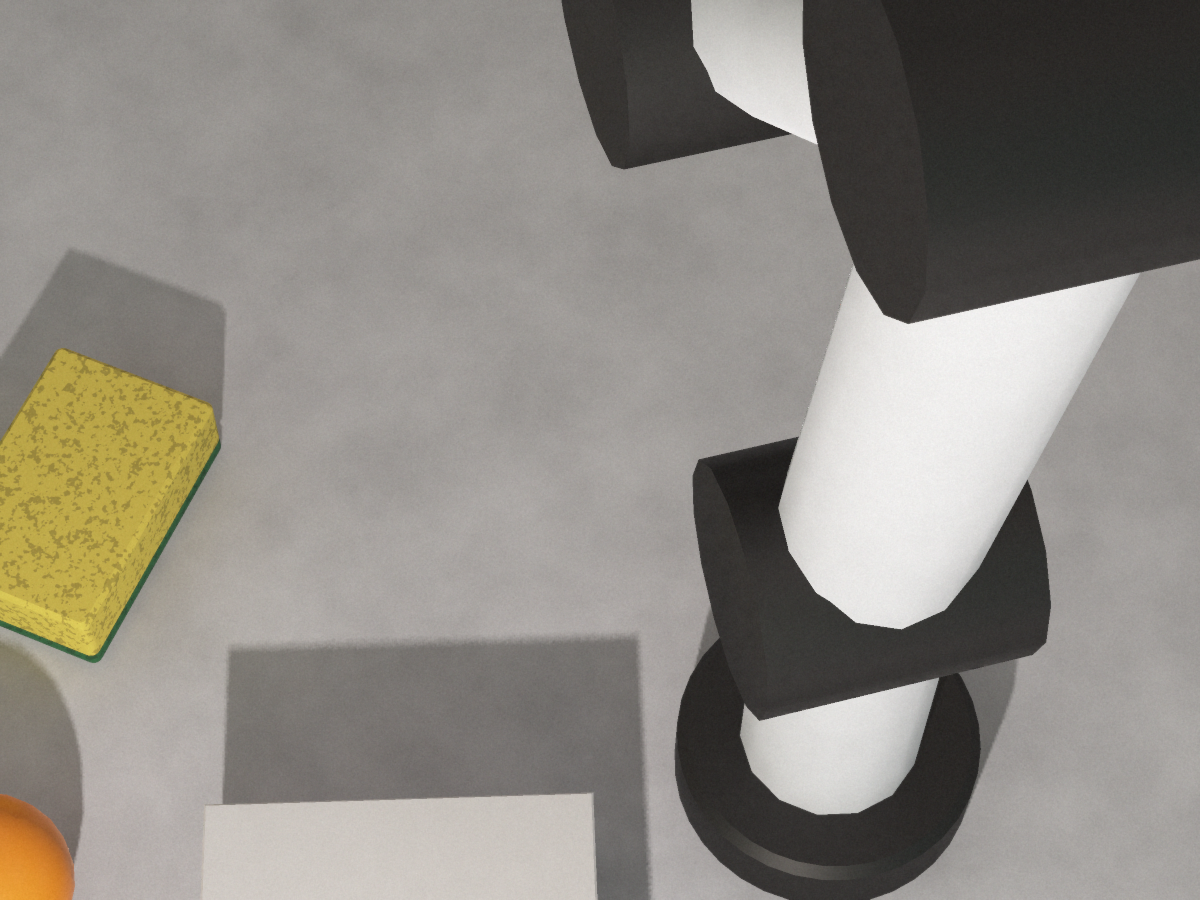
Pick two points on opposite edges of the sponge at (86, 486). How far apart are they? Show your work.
Actual size ≈ 11.7 cm
Edges: (6, 628), (147, 379)
Size in pixels = √((147 − 6)² + (628 − 379)²) = 286 px
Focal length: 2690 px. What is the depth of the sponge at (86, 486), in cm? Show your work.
Distance = focal length × actual size ÷ size in pixels = 2690 × 11.7 ÷ 286 = 110.0 cm
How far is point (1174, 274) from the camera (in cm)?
118.2
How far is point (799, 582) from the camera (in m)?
0.859
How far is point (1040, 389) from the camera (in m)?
0.690
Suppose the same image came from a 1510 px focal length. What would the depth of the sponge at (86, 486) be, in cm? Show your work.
Distance = focal length × actual size ÷ size in pixels = 1510 × 11.7 ÷ 286 = 61.8 cm
